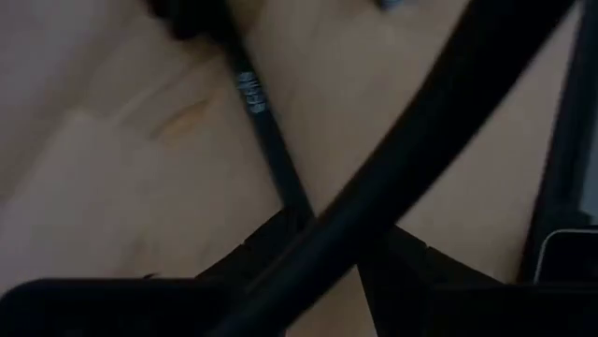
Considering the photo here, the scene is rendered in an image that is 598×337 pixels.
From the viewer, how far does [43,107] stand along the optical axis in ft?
0.401

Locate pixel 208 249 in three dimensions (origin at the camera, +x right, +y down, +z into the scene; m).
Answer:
(-0.036, 0.030, 0.118)

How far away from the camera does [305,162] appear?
12.9 cm

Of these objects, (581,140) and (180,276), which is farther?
(581,140)

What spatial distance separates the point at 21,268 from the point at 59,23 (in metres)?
0.102

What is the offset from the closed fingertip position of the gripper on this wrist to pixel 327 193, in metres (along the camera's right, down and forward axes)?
(0.001, -0.010, 0.018)

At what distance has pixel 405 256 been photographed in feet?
0.227

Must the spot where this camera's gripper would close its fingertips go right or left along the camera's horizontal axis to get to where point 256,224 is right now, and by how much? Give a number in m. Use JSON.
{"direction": "left", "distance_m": 0.028}

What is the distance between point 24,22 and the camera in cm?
12.9

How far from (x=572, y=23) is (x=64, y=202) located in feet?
0.849

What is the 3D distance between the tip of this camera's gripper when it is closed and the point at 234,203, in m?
0.040

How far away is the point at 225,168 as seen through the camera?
0.411ft

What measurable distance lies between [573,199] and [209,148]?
0.539 feet

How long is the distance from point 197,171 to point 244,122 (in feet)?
0.094

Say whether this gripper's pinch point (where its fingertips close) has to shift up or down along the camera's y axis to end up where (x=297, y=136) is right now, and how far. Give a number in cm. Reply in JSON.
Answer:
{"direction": "up", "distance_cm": 3.4}

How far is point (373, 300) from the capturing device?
0.287ft

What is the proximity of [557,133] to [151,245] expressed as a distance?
7.53 inches

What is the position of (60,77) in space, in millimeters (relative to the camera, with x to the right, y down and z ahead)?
(-101, -39, 126)

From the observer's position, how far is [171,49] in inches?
5.26

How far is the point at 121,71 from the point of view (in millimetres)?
129

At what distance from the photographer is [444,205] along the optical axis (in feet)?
0.434

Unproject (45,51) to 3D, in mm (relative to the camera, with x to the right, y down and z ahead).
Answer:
(-109, -51, 127)

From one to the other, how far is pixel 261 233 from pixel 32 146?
0.349 ft

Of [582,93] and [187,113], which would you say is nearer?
[187,113]

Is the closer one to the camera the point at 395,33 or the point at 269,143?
the point at 269,143
